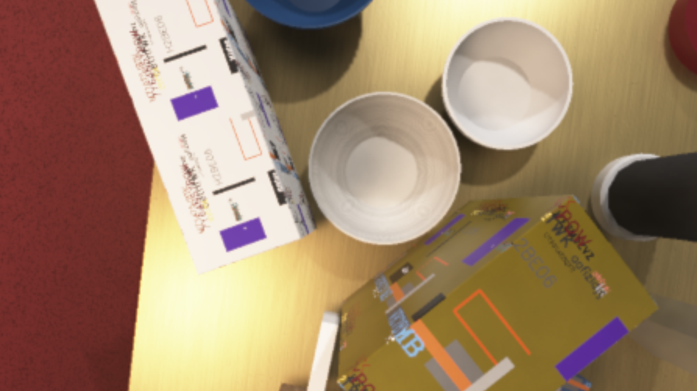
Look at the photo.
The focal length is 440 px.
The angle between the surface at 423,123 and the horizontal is 54°.
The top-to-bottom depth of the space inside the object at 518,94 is 3.8 cm.
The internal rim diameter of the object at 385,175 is 13.8 cm.
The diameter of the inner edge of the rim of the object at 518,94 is 11.9 cm.
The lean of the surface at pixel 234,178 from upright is 90°.
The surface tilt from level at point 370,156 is 0°.
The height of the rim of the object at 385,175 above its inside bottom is 4.2 cm.
